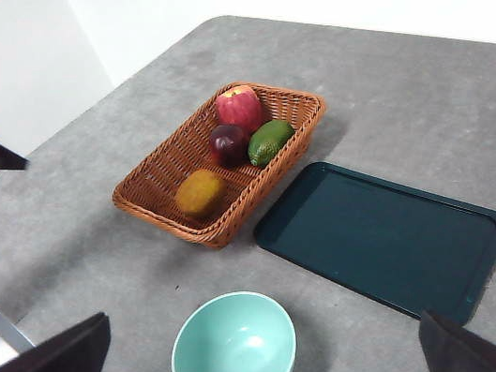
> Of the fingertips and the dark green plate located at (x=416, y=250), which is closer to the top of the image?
The dark green plate located at (x=416, y=250)
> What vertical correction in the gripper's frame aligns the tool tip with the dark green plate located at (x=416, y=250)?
Down 12.8 cm
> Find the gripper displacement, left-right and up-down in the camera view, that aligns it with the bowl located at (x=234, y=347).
Left 3.1 cm; down 20.8 cm
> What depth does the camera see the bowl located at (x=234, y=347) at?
About 44.1 cm
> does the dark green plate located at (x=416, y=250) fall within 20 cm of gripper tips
No
